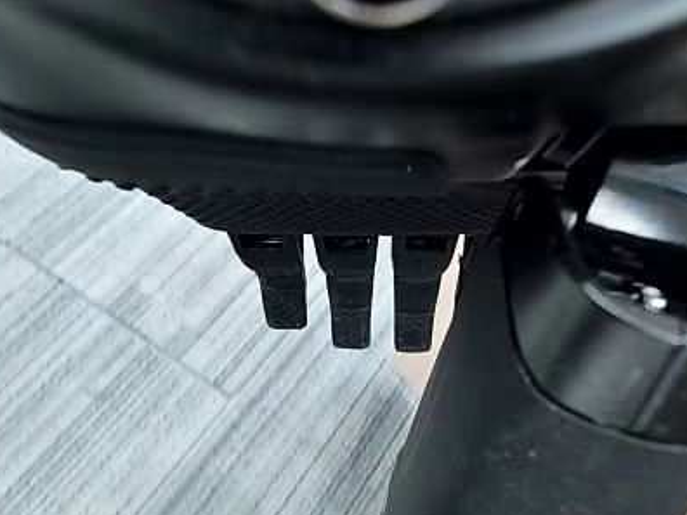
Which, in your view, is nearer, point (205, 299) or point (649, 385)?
point (649, 385)

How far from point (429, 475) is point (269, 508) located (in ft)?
1.70

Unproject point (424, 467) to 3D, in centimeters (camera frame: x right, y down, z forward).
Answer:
(1.1, 2.8, 6.7)

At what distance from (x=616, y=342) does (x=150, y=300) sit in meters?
0.61

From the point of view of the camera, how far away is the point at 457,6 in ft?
0.15

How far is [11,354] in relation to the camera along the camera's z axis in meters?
0.56

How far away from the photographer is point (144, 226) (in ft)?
2.11

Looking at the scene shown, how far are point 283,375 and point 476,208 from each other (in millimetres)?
541

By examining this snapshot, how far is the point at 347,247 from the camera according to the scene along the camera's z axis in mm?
136

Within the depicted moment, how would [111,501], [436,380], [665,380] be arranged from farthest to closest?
[111,501] > [436,380] > [665,380]

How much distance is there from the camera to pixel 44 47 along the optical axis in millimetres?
52

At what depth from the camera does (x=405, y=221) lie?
0.08 m

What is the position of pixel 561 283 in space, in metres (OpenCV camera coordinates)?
(0.022, 0.003, 0.051)

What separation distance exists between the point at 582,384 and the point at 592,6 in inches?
1.32

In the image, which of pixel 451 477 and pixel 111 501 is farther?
pixel 111 501

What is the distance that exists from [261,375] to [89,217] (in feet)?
0.87

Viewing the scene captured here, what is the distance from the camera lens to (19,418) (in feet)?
1.73

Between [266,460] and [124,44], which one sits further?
[266,460]

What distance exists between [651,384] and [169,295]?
1.997ft

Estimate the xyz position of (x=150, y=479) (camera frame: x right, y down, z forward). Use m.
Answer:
(-0.192, 0.222, 0.519)

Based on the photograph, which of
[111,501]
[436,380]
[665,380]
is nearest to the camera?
[665,380]

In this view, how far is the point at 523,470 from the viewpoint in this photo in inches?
2.16

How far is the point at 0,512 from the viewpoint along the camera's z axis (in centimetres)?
48.7
